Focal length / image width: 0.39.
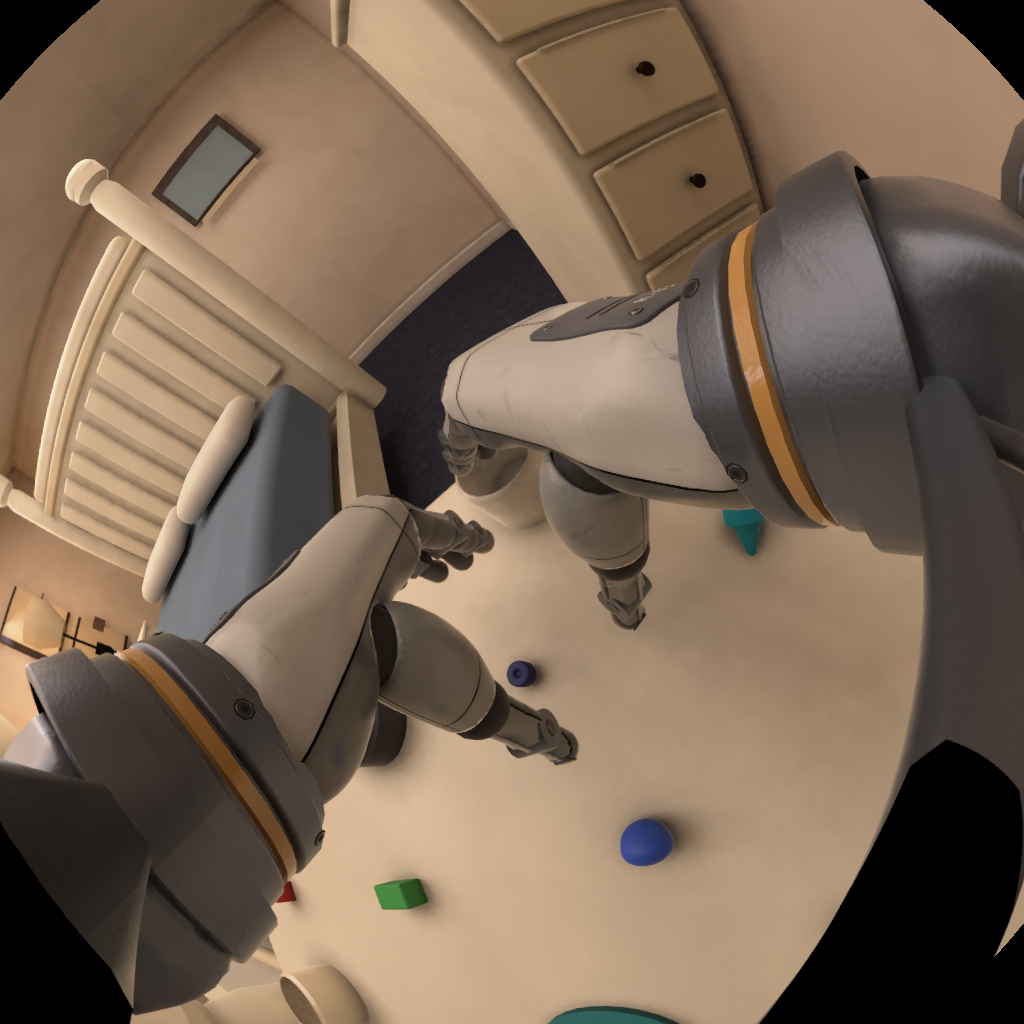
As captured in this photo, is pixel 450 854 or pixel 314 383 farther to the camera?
pixel 314 383

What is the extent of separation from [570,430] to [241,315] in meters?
1.821

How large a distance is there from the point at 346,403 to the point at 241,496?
0.703 m

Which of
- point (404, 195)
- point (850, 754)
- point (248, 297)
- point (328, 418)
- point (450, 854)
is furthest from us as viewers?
point (404, 195)

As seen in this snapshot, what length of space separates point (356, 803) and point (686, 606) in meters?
0.308

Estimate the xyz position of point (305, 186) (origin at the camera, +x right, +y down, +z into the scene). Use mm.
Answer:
(-1383, -2181, 1756)

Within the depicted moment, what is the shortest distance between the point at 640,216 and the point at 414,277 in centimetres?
256.0

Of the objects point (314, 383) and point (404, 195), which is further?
point (404, 195)

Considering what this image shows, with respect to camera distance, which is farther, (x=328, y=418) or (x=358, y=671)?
(x=328, y=418)

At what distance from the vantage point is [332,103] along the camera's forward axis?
1376 mm

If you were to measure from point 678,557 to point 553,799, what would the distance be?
0.159 meters

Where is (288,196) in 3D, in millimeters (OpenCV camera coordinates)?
(-1501, -2119, 1755)

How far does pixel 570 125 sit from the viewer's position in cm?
39.8

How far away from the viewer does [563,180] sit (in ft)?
1.637

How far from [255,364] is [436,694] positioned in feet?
6.180

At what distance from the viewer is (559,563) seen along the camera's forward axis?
25.3 centimetres

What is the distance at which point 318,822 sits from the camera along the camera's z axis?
0.167 feet

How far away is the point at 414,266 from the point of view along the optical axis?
8.217 feet

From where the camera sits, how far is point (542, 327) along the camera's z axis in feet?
0.316

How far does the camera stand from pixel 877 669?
122mm

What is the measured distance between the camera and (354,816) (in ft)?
0.825

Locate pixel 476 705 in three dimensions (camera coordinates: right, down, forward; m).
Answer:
(-0.010, 0.056, 0.105)

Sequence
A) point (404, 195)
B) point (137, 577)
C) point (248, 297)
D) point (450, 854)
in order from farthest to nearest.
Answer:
point (137, 577) → point (404, 195) → point (248, 297) → point (450, 854)
